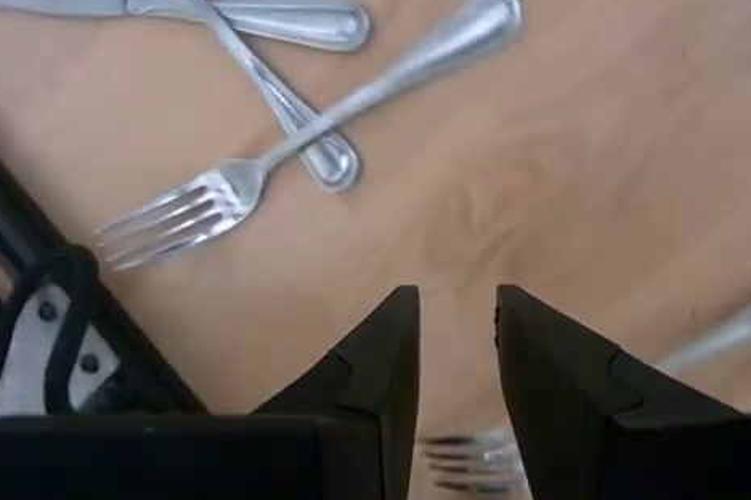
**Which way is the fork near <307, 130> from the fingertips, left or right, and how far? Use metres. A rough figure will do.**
left 0.05 m

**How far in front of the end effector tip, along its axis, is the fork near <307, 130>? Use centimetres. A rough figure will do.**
approximately 12 cm

